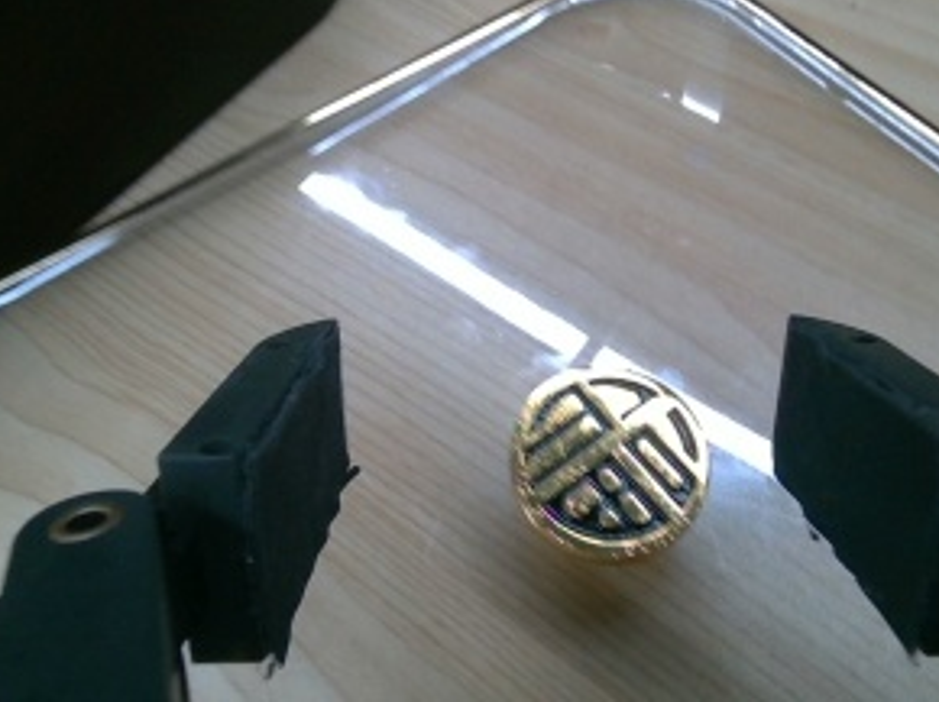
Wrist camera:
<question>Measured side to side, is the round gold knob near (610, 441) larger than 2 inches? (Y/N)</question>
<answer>N</answer>
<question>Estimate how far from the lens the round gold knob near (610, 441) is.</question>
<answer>5.0 inches</answer>
